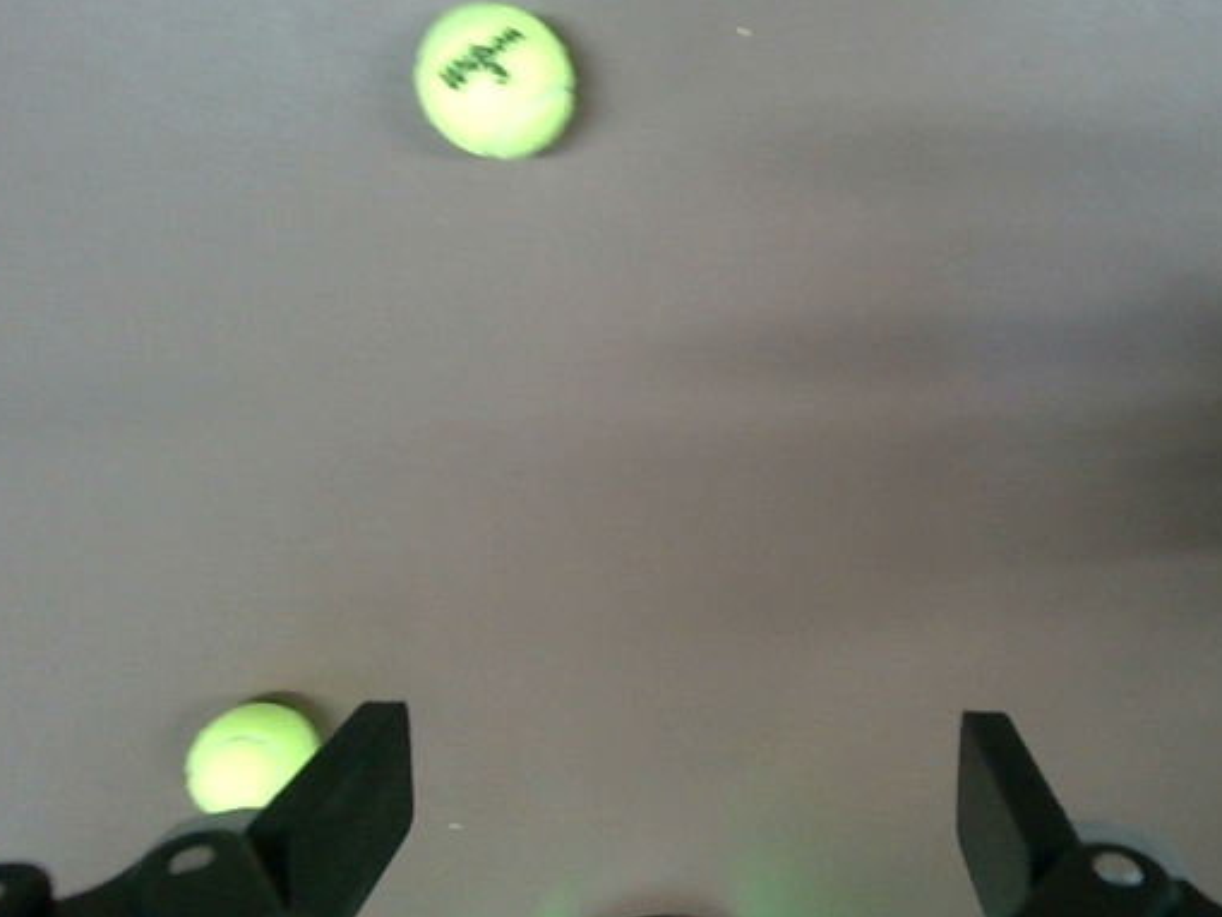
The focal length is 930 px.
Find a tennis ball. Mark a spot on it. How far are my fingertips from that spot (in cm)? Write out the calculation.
Where the fingertips would meet: pixel (686, 763), depth ≈ 16.4 cm
Tennis ball: pixel (493, 78), depth ≈ 40.4 cm
Ahead = object depth - fingertip depth = 40.4 - 16.4 = 24.0 cm
Right of the fingertips ≈ -9.9 cm
Down from the fingertips ≈ -20.8 cm
Distance = √(ahead² + right² + down²) = √(24.0² + (-9.9)² + (-20.8)²) = 33.3 cm
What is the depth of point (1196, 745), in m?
0.660
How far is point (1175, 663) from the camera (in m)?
0.632
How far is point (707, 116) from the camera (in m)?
0.479
